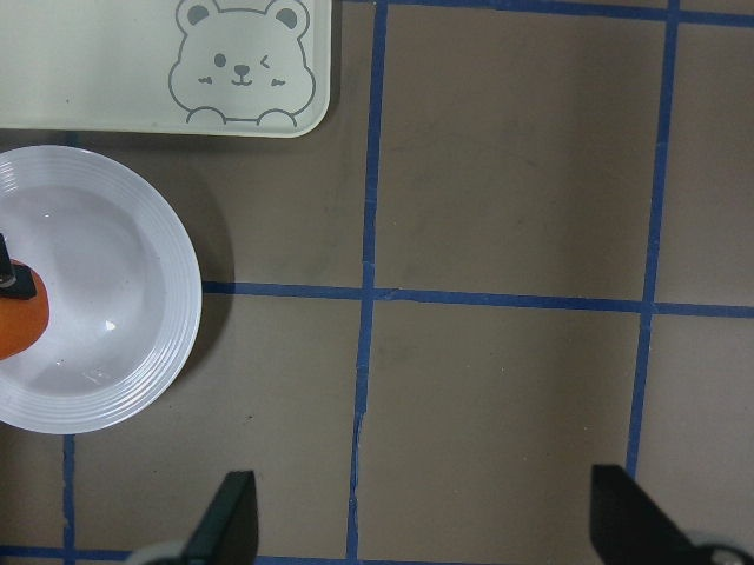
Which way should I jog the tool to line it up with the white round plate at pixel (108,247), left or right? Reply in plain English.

To reach the white round plate at pixel (108,247), the hand has to go left.

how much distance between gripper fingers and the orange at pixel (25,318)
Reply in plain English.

Distance from the claw tips to the orange at pixel (25,318) is estimated at 12.0 inches.

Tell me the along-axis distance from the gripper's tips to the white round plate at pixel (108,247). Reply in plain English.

The remaining forward travel before the fingers are even with the white round plate at pixel (108,247) is 11.4 inches.

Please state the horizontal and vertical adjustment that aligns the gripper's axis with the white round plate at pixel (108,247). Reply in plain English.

The alignment correction needed for the white round plate at pixel (108,247) in the gripper's own frame is 9.2 inches to the left and 2.4 inches up.

